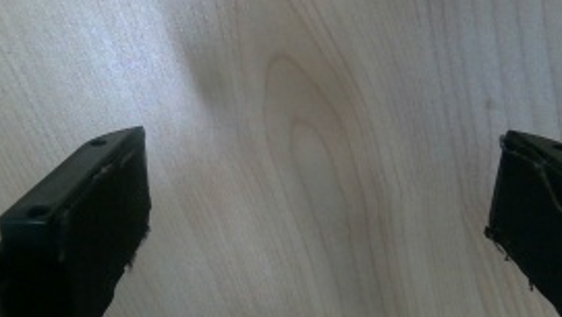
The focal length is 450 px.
(1) What is the depth value of the spot at pixel column 191, row 98, in cm? Number only.
Solution: 14.1
(2) How far does the spot at pixel column 475, row 204 lie from the point of view of this shot, in cm? Number only.
Solution: 15.9
(3) How far is the spot at pixel column 285, row 65 from where the picture was taken, in cm? Number only.
Solution: 13.9
